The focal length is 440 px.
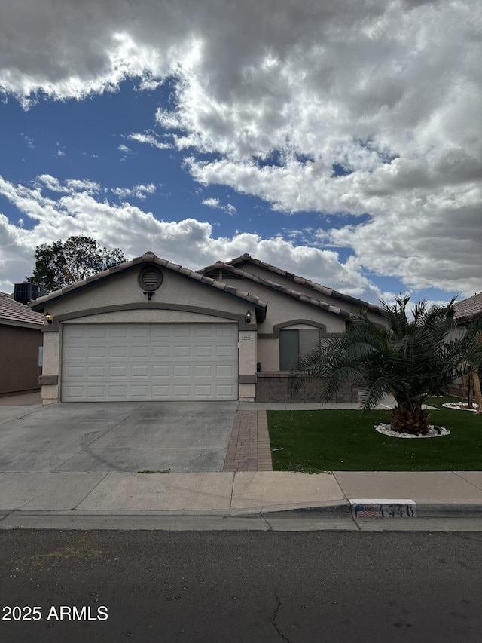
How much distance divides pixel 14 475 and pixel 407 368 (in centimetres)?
738

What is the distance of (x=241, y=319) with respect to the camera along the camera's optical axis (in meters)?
13.9

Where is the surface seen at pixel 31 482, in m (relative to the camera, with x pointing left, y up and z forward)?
(3.19, -2.44, 6.71)

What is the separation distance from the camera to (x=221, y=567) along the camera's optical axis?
4191mm

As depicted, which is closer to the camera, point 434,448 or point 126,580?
point 126,580

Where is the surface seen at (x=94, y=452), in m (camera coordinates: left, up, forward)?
(2.72, -2.44, 8.20)

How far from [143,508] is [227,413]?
617 centimetres

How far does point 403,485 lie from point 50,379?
1106cm

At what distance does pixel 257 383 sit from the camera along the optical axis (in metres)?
13.9

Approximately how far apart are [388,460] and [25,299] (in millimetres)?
20204

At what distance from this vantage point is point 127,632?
3.22 metres

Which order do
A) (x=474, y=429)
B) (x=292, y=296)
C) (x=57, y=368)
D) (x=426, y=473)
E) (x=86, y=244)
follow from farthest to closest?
1. (x=86, y=244)
2. (x=292, y=296)
3. (x=57, y=368)
4. (x=474, y=429)
5. (x=426, y=473)

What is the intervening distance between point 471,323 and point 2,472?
9.61 meters

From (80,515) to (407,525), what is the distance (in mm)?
3976

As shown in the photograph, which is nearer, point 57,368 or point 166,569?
point 166,569

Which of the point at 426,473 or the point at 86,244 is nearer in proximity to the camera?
the point at 426,473

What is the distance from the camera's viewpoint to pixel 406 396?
933cm

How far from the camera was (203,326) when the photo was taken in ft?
45.9

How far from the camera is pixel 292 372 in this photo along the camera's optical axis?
10.1 m

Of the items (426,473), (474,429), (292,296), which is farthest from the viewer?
(292,296)

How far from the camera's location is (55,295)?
45.6ft

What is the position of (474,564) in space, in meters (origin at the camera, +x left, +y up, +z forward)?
(-2.24, -2.33, 4.23)

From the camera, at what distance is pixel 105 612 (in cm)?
349
